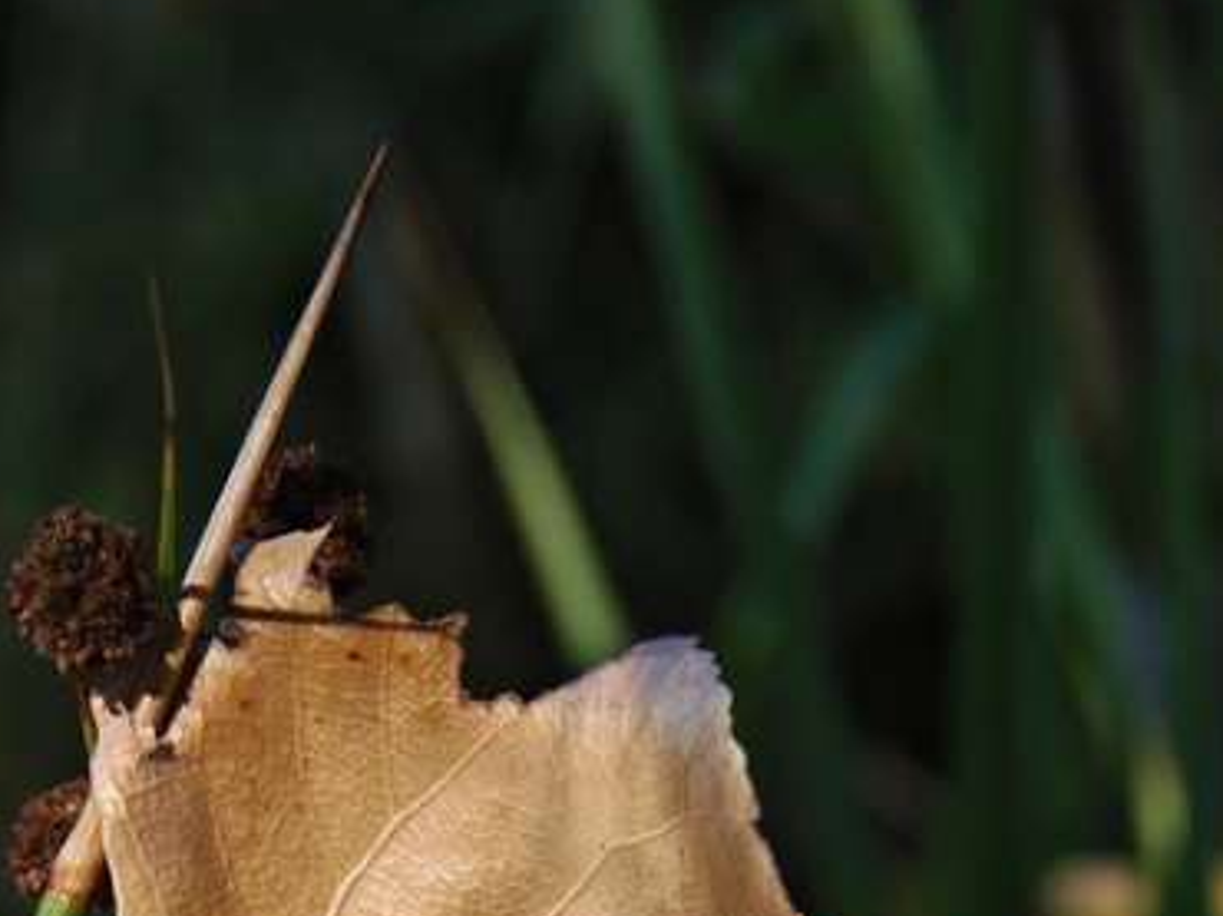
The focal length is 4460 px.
Could you estimate how far the pointed spike at (226, 524) is from the camera? Give it in centimeters.
=> ~23.0 cm
Where along the depth axis is the shriveled flower head at (90, 603), counting from the camera? Give it in centimeters.
=> ~23.4 cm
Could you estimate how far the point at (54, 868) is from the camera? Give it in centimeters.
=> ~23.7 cm
